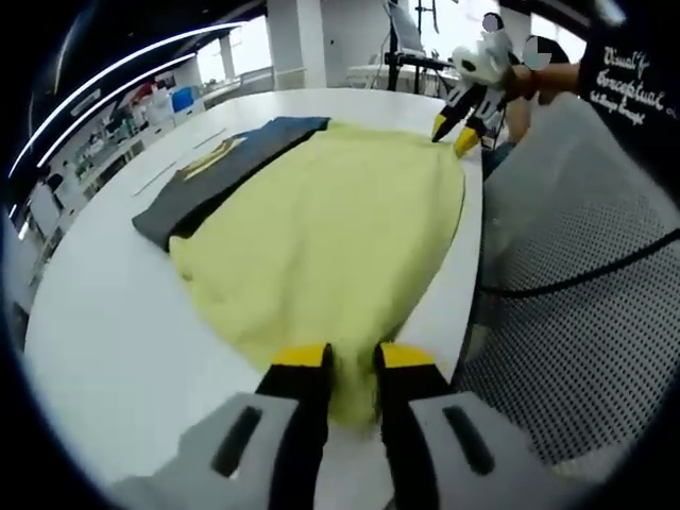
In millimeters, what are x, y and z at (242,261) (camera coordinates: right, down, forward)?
(-89, 10, 170)

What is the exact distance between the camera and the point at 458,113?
26.3 centimetres

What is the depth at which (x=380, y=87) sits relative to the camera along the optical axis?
2.041 m

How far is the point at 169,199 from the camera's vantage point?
24.9 centimetres

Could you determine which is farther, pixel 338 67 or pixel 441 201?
pixel 338 67

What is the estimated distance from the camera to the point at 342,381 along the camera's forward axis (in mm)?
112

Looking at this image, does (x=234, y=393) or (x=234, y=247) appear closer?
(x=234, y=393)

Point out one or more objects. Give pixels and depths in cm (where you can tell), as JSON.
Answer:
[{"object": "grey mesh chair", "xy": [579, 275]}, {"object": "pale yellow garment", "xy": [330, 228], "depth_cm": 19.0}, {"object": "white table", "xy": [118, 320]}]

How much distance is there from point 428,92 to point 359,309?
7.867 ft

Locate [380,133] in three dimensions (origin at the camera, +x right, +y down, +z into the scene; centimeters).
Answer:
(5.0, -18.9, 32.6)

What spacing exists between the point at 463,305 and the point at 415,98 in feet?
2.159

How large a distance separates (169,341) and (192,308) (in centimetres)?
3.7

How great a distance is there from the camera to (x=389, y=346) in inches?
4.41

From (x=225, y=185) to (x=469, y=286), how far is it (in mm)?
281

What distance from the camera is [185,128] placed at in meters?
0.631

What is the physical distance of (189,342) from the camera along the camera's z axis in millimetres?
125

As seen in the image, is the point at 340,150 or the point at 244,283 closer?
the point at 244,283

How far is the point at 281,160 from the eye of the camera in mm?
280
